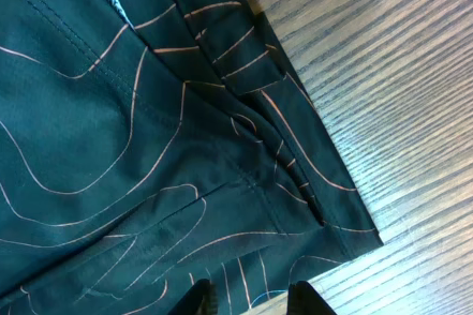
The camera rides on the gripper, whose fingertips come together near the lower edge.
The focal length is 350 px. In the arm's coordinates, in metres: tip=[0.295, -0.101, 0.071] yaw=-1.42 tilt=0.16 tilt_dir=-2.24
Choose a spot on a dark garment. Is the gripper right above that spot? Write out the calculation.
Dark garment: at (129, 171)
Going straight down, the gripper lands at: (234, 169)
Error right in the image ≈ -0.046 m
Error up in the image ≈ 0.000 m
Image right, in the arm's axes = (cos(yaw), sin(yaw)) = (cos(-1.42), sin(-1.42)) = (0.150, -0.989)
Image up, in the arm's axes = (-sin(yaw), cos(yaw)) = (0.989, 0.150)
Move = error right * image right + error up * image up = -0.046 * (0.150, -0.989) + 0.000 * (0.989, 0.150) = (-0.007, 0.045) m
Target = tip + move = (0.295, -0.101) + (-0.007, 0.045) = (0.288, -0.056) m
Length of the move = sqrt((-0.007)^2 + 0.045^2) = 0.046 m
Lined up (within 0.02 m)? 0.046 >= 0.02, so no
